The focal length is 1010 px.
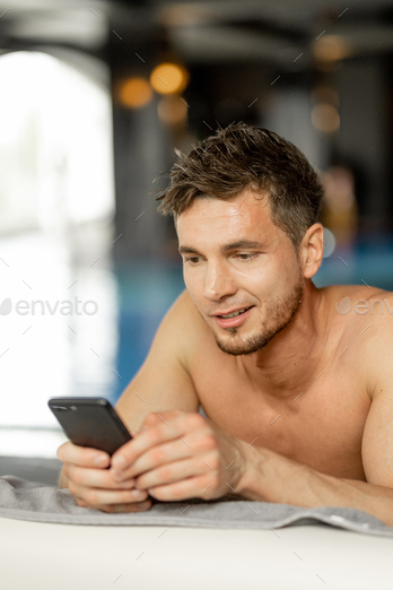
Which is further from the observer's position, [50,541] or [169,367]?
[169,367]

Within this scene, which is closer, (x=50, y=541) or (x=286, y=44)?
(x=50, y=541)

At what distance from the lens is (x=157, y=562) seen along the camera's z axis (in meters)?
1.27

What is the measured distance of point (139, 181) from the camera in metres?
17.1

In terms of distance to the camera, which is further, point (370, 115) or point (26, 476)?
point (370, 115)

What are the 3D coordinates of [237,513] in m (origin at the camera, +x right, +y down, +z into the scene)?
(0.06, 0.30, 1.37)

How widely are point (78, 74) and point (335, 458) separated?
15772mm

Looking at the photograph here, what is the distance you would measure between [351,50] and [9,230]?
7565mm

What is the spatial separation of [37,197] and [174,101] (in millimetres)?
2938

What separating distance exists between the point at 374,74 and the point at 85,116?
637 centimetres

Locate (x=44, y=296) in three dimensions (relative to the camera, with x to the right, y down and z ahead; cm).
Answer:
(-148, 2, 985)

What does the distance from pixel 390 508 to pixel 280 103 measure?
20117 millimetres

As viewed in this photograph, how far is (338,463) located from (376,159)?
759 inches

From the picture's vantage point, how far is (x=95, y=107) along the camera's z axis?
1721 cm

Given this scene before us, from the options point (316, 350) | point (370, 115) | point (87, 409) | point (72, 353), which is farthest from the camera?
point (370, 115)

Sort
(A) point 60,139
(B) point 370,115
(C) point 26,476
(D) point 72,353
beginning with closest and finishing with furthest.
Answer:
(C) point 26,476 < (D) point 72,353 < (A) point 60,139 < (B) point 370,115

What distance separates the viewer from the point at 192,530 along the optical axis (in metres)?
1.30

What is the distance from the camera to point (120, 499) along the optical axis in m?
1.41

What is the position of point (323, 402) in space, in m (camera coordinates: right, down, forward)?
(0.23, 0.20, 1.83)

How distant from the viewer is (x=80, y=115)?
17169 millimetres

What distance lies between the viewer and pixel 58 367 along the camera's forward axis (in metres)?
6.32

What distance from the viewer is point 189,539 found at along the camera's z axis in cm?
128

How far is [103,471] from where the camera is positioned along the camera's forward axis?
1403mm
